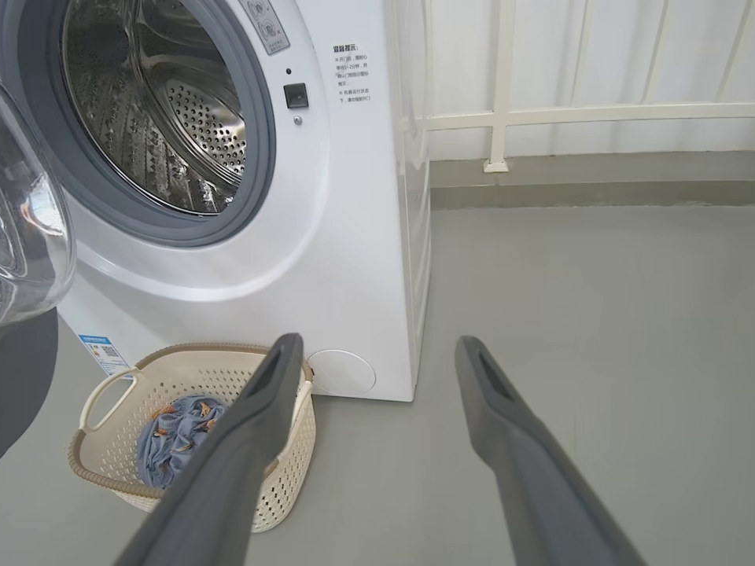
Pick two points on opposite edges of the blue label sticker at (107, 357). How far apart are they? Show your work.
Physical span ≈ 8.1 cm
Endpoints: (91, 335), (119, 372)
Span in the image = √((119 − 91)² + (372 − 335)²) = 46 px
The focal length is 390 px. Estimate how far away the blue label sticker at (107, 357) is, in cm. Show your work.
Depth = focal length × physical span / span in the image = 390 × 8.1 / 46 = 68.7 cm
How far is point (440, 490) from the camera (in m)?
0.483
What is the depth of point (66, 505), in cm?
52.9
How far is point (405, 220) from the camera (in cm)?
41.2
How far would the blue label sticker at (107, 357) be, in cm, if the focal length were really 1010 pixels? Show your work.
Depth = focal length × physical span / span in the image = 1010 × 8.1 / 46 = 177.8 cm
